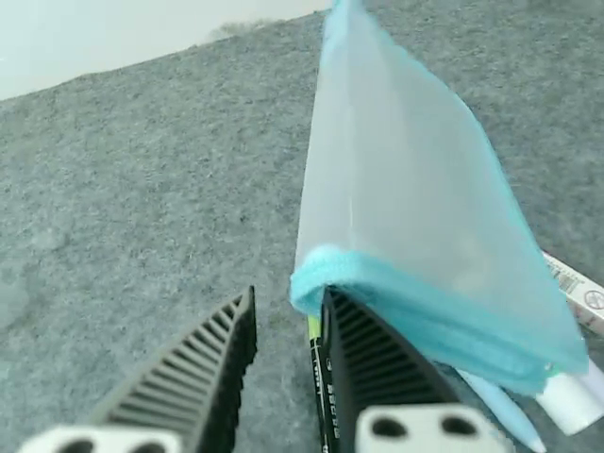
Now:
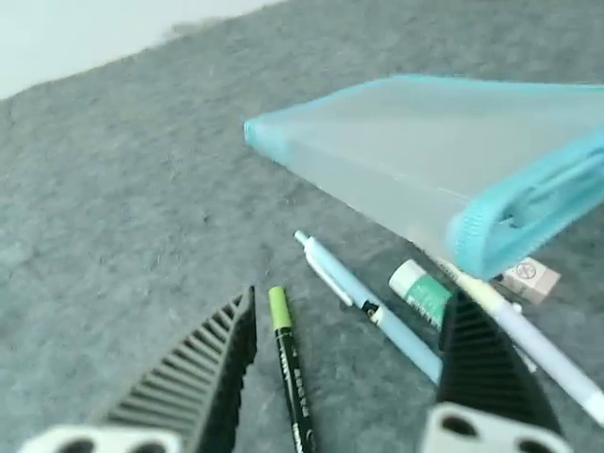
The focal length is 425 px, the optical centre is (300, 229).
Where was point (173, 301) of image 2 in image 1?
[204, 302]
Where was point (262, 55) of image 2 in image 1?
[311, 58]
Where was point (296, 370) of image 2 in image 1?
[330, 385]
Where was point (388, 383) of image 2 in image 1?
hidden
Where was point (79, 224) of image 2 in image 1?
[113, 215]
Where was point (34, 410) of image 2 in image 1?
[50, 403]
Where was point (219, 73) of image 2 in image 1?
[265, 74]
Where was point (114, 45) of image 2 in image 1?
[162, 42]
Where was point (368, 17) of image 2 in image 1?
[423, 26]
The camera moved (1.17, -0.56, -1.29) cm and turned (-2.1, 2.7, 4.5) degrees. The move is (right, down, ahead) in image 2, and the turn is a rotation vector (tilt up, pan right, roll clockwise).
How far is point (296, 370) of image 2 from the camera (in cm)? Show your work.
In image 1: (330, 385)
Lens distortion: small
With the camera's turn undone = (330, 385) rotated by (2.1, -2.7, -4.5) degrees = (321, 365)
Shift in x = 321 − 296 = 25 px
Pixels from centre = 321 − 300 = 21 px
Depth = (focal length × move right − pixels from centre × move ahead) / shift = (425 × 1.17 − 21 × (-1.29)) / 25 = (497.25 − (-27.09)) / 25 = 524.34 / 25 = 21.0 cm
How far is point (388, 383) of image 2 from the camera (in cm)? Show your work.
In image 1: hidden, so can't triangulate
Depth ≈ 21.1 cm
